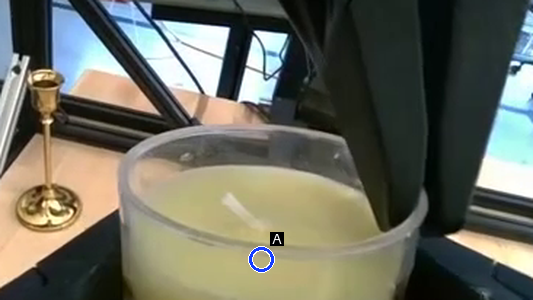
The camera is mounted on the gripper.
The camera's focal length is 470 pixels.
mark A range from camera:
6.3 centimetres.
